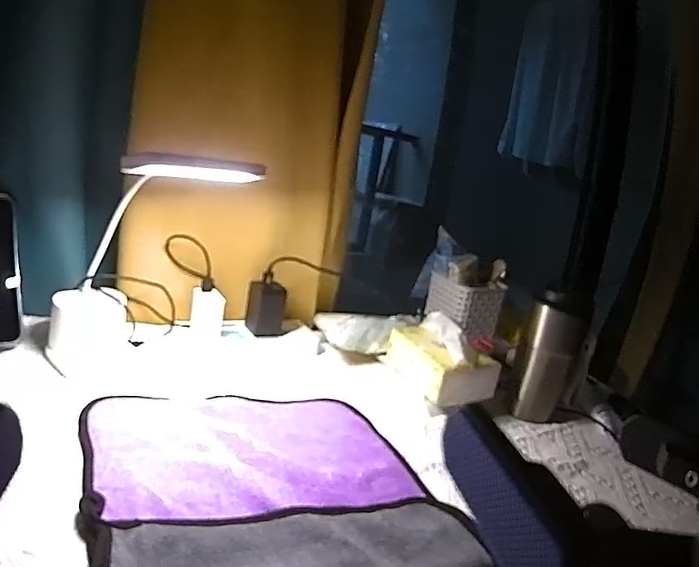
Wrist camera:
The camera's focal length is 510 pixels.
The scene depth at the point at (398, 506) is 41.4 cm.
The 3D distance between the point at (55, 149) and the point at (398, 506) comes to 54.5 cm.
In the real scene, the point at (283, 276) and the point at (41, 481) are separated by 44.4 cm, point to point.
